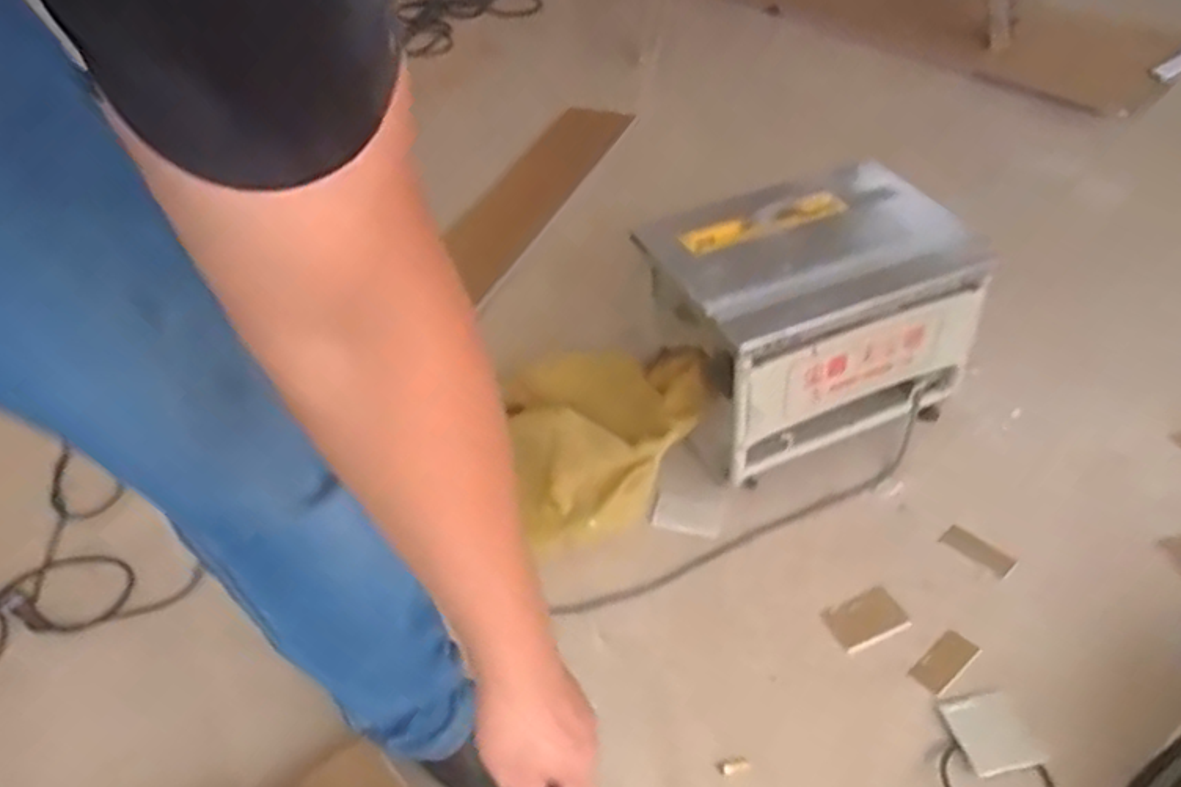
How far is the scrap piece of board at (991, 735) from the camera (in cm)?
96.8
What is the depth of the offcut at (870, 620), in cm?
108.9
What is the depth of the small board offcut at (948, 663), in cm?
103.9
